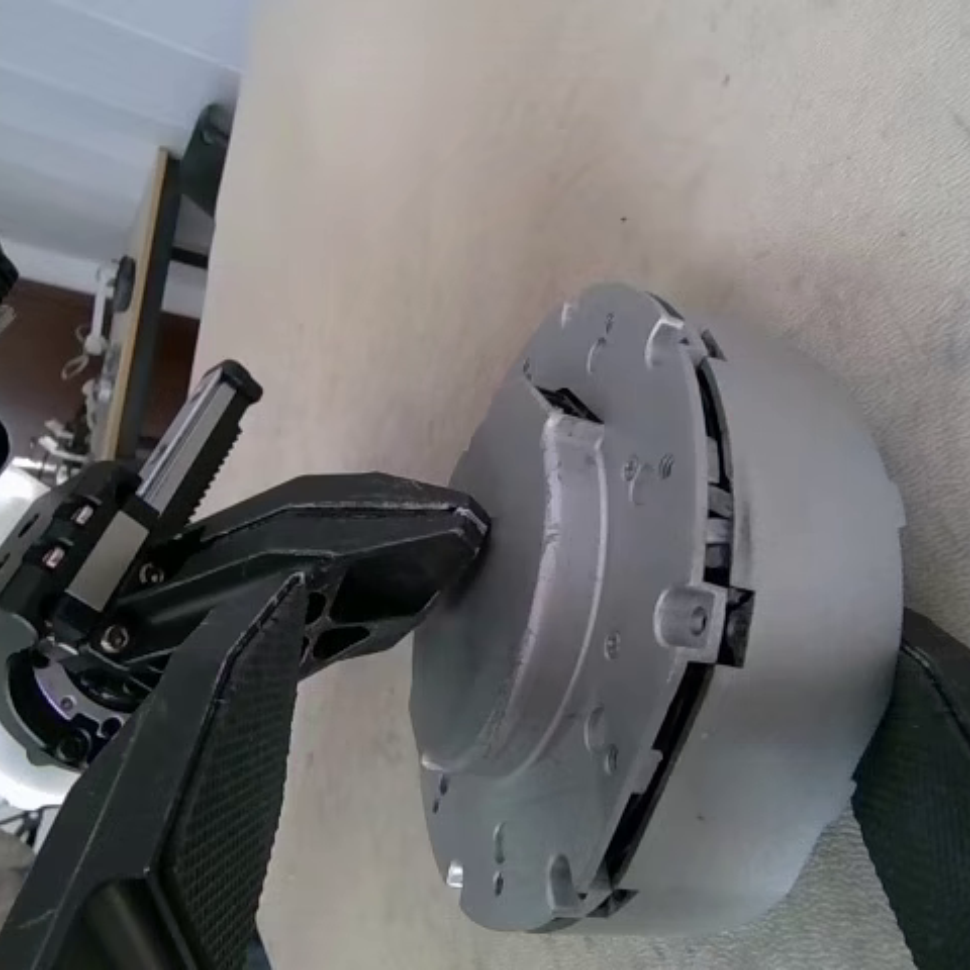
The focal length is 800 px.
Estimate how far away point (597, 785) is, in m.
0.086
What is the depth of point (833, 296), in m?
0.114
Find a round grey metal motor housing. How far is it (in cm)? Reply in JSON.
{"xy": [651, 686], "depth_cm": 8.1}
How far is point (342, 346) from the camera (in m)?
0.302
